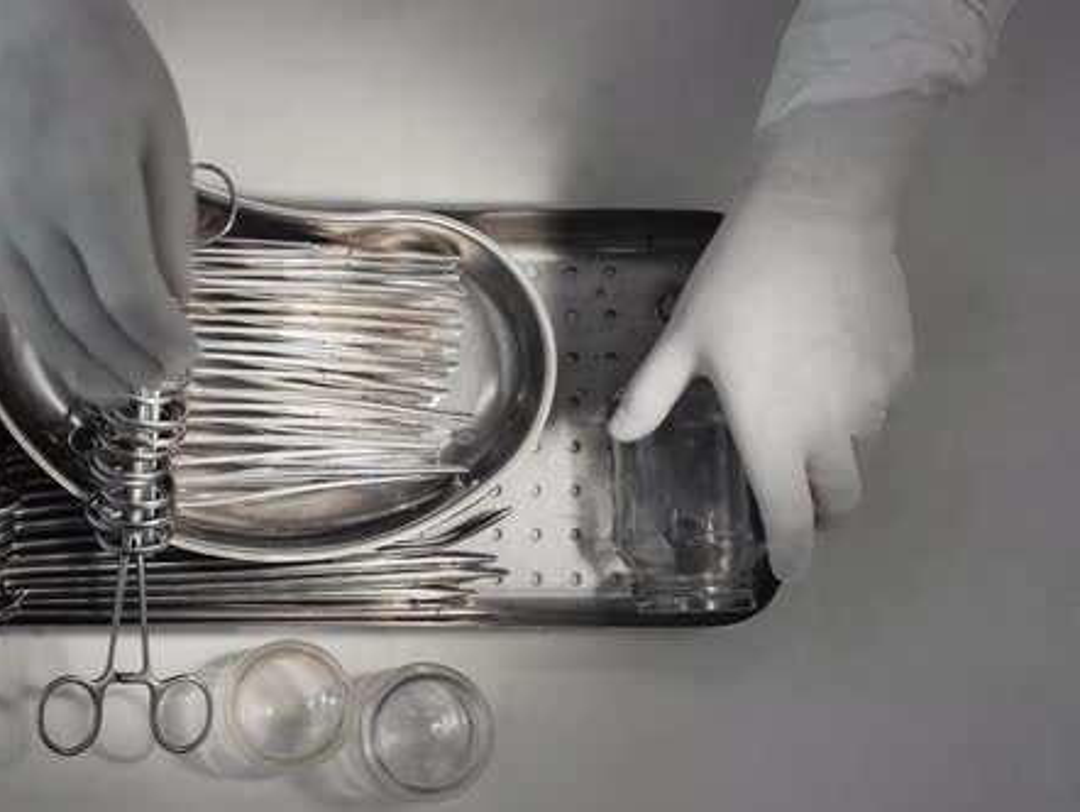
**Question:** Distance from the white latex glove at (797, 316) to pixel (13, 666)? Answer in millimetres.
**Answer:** 356 mm.

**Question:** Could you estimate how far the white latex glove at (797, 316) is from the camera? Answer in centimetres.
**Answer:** 65 cm.

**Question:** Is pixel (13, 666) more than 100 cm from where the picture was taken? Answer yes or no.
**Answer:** No.

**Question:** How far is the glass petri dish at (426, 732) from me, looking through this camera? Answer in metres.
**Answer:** 0.69 m.

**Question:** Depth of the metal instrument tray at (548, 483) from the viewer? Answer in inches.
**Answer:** 27 in.

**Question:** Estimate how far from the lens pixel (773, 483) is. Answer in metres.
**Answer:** 0.65 m.

